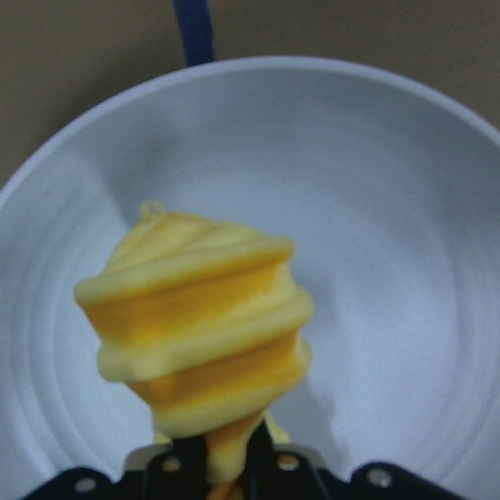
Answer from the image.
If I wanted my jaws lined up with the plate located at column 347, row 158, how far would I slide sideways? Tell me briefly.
My estimate is 4.2 cm to the right.
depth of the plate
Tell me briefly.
The camera is 15.5 cm from the plate.
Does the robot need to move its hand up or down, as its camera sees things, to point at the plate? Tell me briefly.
In the picture, up.
